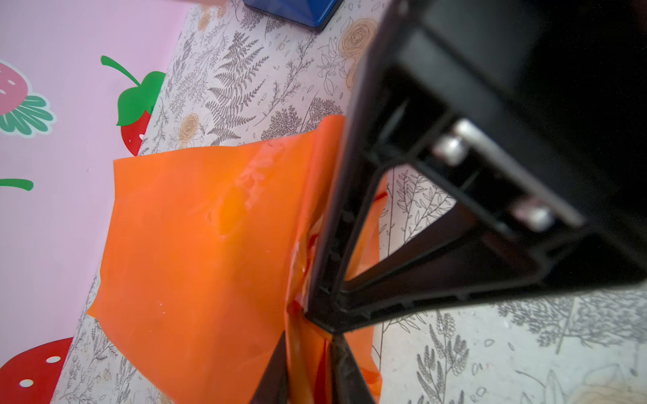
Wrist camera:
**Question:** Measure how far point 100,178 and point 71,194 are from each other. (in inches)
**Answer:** 1.6 in

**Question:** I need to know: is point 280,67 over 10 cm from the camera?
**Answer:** yes

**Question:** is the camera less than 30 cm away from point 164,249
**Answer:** yes

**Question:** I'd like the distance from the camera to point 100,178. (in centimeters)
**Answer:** 35.4 cm

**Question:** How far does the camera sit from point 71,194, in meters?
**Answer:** 0.332 m

